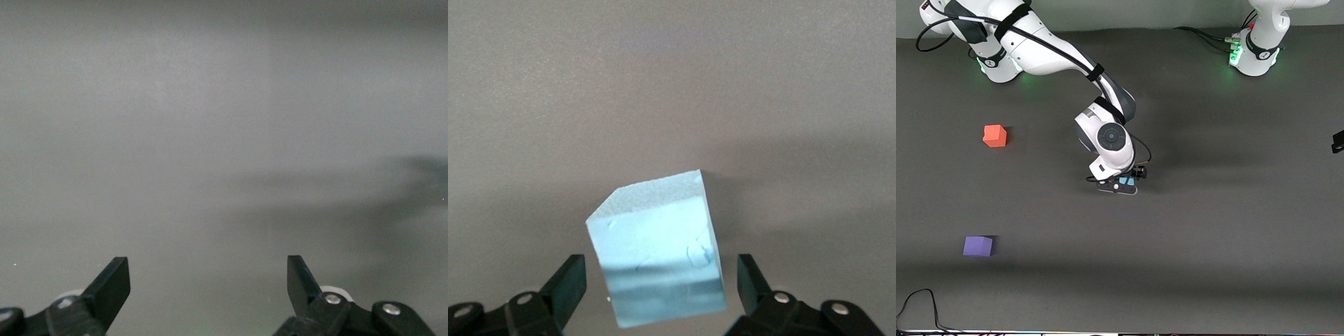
> Estimate depth: the block at (659, 253). (in millimetres)
About 124 millimetres.
> Tell me the distance from the viewpoint to the spot at pixel (600, 92). (in millimetres)
About 173 millimetres.
> Measure the spot at pixel (600, 92) to the block at (659, 253), straight line. (in millimetres)
About 108 millimetres.
> Depth of the spot at pixel (818, 326) from the viewer, in millimetres?
About 97 millimetres.
> Report the depth value at the spot at pixel (812, 169). (in millimetres)
About 176 millimetres.
